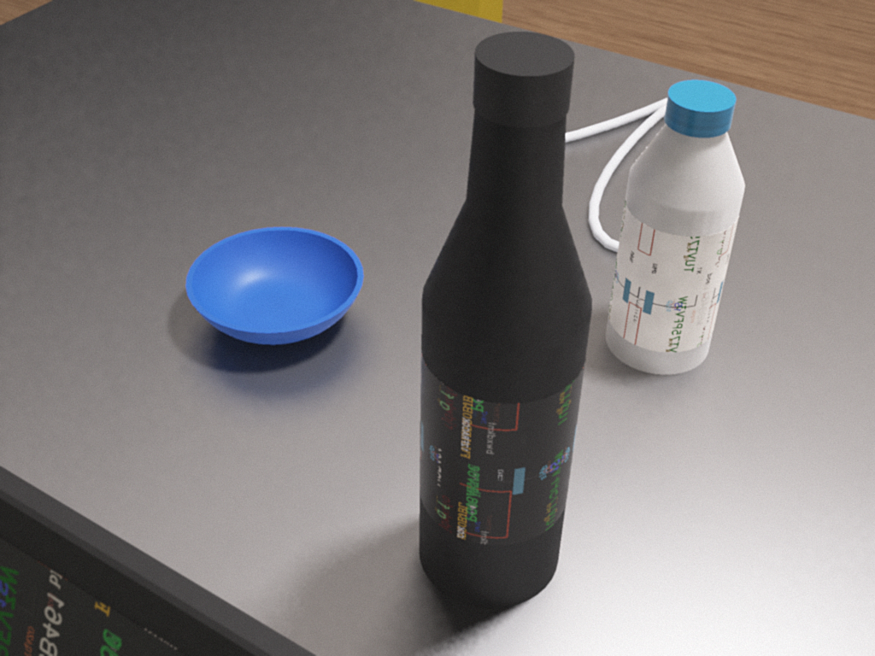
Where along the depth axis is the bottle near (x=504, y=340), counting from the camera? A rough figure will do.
Maybe 375 mm.
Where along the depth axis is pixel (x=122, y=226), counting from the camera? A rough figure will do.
Maybe 671 mm.
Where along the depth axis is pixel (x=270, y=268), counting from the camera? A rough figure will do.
Maybe 627 mm.
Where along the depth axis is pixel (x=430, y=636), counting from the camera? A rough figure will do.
Maybe 453 mm.
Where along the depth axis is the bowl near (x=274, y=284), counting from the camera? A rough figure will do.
Maybe 624 mm.
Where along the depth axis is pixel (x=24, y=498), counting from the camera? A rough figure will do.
Maybe 224 mm.
